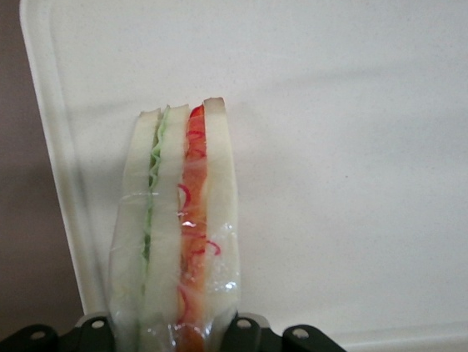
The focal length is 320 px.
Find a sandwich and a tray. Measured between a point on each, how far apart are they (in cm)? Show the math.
Sandwich: pixel (176, 240), depth ≈ 11.5 cm
Tray: pixel (335, 155), depth ≈ 19.8 cm
Difference across the image ≈ 9.9 cm
Depth difference = 19.8 - 11.5 = 8.3 cm
Distance = √(difference across the image² + depth difference²) = √(9.9² + 8.3²) = 12.9 cm
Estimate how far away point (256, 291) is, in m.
0.218
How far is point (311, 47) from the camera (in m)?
0.185
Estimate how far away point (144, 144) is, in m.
0.145
